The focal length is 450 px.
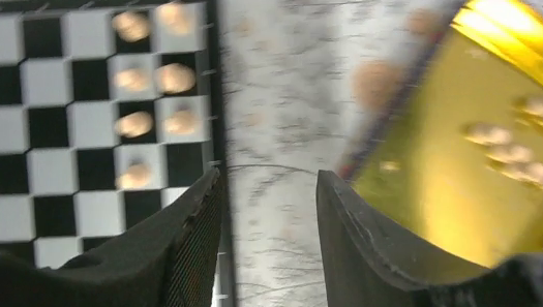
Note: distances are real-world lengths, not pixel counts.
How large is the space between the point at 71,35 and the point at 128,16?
5.5 centimetres

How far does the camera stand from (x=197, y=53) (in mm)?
307

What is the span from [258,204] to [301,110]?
7.6 centimetres

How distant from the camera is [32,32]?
30.7 cm

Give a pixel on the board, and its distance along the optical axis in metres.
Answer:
[37, 121], 0.312 metres

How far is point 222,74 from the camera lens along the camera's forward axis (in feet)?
1.017

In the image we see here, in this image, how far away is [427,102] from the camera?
0.320 m

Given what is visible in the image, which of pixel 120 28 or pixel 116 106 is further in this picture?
pixel 116 106

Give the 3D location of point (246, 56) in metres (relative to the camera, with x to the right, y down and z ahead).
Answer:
(-0.018, -0.071, 0.323)

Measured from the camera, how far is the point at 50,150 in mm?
313

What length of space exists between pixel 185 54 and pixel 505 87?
9.04 inches

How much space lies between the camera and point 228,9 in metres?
0.320

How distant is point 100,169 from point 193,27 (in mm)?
118

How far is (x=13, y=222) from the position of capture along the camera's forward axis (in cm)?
31.9

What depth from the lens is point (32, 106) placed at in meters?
0.311

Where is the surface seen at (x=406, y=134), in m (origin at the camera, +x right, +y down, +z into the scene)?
(0.098, -0.014, 0.323)

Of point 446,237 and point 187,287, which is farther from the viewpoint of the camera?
point 446,237

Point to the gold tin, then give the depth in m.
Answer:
(451, 131), 0.322 m

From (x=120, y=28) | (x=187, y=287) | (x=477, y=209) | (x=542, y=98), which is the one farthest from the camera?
(x=477, y=209)
